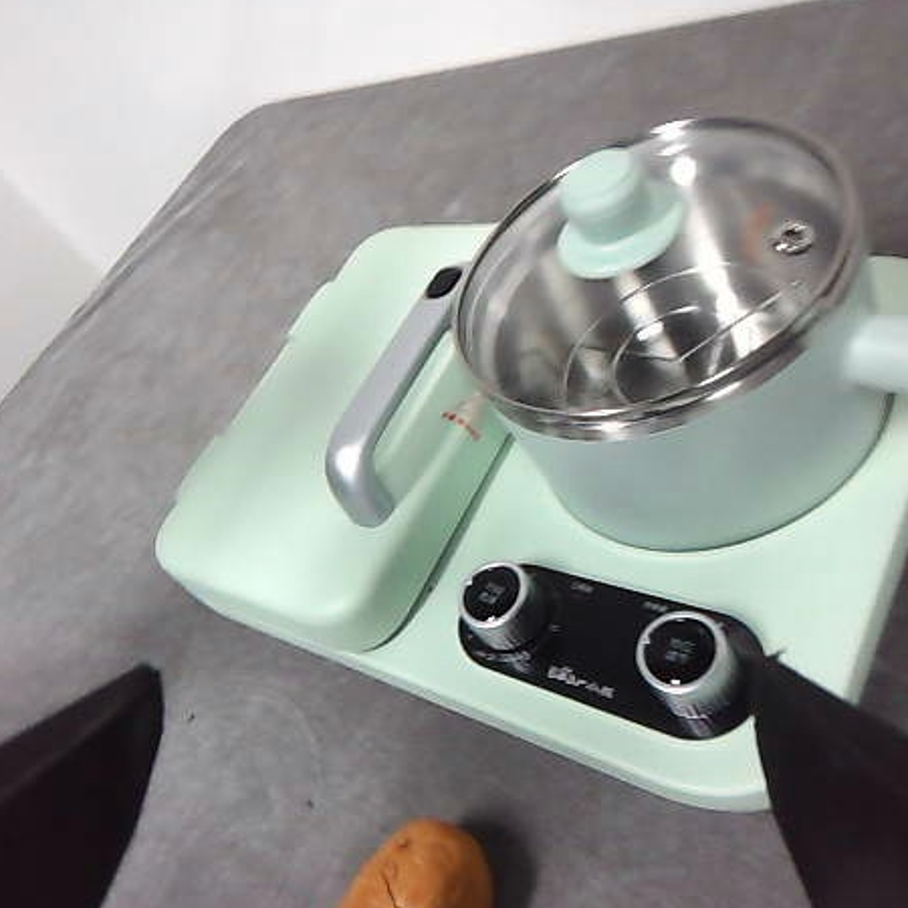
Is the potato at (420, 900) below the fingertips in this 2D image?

yes

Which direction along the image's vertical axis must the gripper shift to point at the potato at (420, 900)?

down

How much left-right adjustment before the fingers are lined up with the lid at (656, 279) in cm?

7.4 cm right

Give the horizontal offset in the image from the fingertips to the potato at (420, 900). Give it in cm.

1.4 cm left

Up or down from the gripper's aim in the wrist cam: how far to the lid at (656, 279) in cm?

1.7 cm up

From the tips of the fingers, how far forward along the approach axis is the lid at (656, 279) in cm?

23.9 cm

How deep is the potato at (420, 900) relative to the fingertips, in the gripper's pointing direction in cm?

16.1 cm

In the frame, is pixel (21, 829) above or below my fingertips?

below

